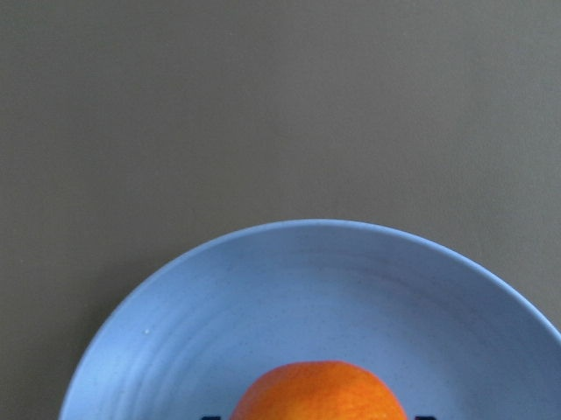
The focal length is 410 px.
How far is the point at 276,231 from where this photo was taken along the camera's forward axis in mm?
164

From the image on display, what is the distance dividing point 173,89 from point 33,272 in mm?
120

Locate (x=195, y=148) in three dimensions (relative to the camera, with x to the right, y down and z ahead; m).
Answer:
(-0.043, -0.030, 0.201)

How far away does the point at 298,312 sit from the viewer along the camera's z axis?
18.4 centimetres

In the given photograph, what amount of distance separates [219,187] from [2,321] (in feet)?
0.446

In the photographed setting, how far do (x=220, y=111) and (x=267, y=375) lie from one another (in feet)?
0.406

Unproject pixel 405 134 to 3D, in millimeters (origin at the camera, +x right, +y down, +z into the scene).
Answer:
(57, -35, 188)

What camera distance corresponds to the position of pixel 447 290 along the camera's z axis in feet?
0.550

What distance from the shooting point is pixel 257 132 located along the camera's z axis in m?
0.197

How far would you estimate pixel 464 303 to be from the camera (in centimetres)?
16.7

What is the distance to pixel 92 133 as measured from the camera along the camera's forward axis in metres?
0.208

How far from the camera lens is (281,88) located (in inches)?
7.71

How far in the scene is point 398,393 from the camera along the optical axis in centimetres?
17.9

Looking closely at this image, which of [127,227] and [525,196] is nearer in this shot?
[525,196]

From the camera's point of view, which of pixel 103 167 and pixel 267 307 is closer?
pixel 267 307

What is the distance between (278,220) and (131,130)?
3.45 inches

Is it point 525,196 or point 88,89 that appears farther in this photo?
point 88,89

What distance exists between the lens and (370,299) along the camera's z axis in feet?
0.588

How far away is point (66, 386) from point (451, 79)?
24.1 cm

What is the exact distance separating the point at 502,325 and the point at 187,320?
133 millimetres

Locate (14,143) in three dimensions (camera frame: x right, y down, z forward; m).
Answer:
(-0.142, -0.034, 0.214)
